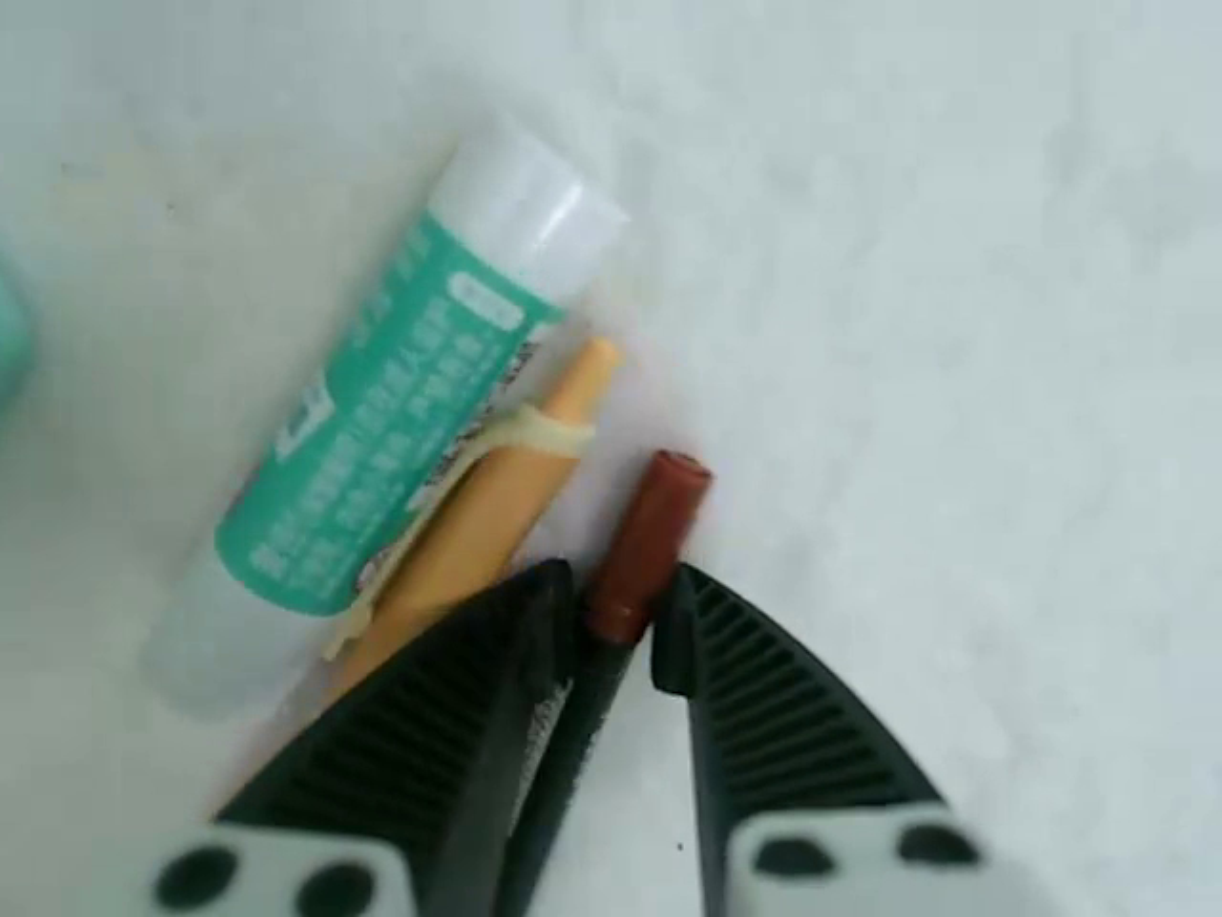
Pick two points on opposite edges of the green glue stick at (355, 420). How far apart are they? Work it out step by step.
Real size ≈ 1.8 cm
Endpoints: (306, 388), (439, 474)
Size in pixels = √((439 − 306)² + (474 − 388)²) = 158 px
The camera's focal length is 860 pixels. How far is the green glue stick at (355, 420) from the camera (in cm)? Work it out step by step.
Distance = focal length × real size ÷ size in pixels = 860 × 1.8 ÷ 158 = 9.8 cm
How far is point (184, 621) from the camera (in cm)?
11.6
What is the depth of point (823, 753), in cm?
9.1
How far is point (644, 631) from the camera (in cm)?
13.1
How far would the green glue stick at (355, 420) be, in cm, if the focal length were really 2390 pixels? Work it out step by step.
Distance = focal length × real size ÷ size in pixels = 2390 × 1.8 ÷ 158 = 27.2 cm
